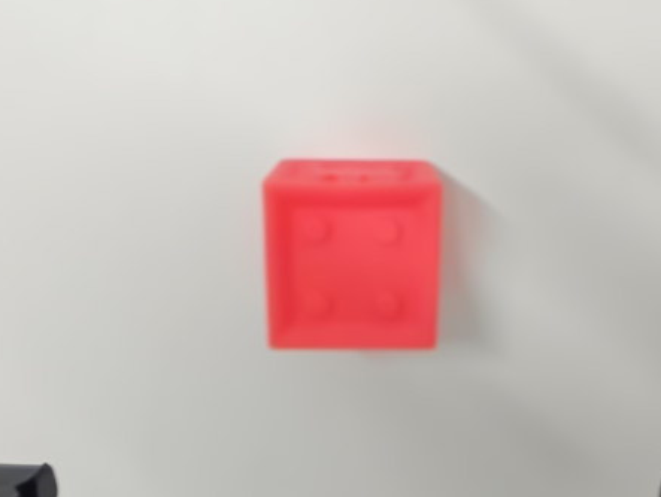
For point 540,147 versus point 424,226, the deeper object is point 540,147.
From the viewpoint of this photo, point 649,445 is 28 centimetres away.
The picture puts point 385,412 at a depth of 29 centimetres.
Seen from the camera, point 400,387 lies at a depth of 28 centimetres.
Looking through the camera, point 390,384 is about 28 centimetres away.
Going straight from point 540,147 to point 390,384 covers 10 centimetres.
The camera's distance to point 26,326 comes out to 28 centimetres.
